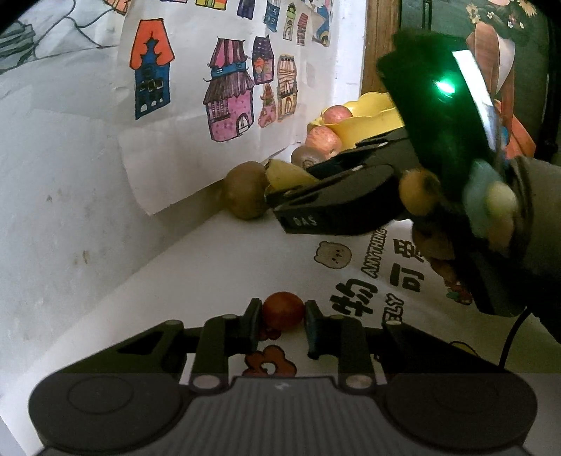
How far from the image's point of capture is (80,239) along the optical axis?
0.456 ft

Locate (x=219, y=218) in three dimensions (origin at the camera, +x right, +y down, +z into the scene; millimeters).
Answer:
(-65, -26, 266)

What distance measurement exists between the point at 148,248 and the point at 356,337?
184 mm

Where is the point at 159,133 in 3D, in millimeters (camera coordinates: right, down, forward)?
(-97, -86, 176)

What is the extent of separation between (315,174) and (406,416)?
21.4 cm

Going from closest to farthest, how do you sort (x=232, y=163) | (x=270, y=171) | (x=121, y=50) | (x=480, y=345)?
1. (x=121, y=50)
2. (x=480, y=345)
3. (x=270, y=171)
4. (x=232, y=163)

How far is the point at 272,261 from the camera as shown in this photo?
0.719ft

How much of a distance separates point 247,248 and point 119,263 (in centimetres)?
11.2

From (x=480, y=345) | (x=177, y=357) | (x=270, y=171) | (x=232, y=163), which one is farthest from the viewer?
(x=232, y=163)

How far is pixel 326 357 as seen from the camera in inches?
5.80

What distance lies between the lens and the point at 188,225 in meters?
0.239

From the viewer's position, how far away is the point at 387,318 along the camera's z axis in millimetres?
174

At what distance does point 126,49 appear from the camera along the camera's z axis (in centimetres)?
11.6

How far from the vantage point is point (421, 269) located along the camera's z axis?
0.727 feet

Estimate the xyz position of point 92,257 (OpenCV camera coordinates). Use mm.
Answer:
(-138, 10, 151)

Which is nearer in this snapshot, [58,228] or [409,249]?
[58,228]

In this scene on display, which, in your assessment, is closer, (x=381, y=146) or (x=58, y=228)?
(x=58, y=228)

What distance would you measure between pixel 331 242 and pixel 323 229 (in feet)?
0.348

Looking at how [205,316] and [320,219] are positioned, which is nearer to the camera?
[320,219]

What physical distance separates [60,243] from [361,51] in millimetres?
700

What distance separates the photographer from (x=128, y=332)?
14.5 centimetres

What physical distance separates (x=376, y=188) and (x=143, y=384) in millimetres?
121

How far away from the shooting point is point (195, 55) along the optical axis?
172mm
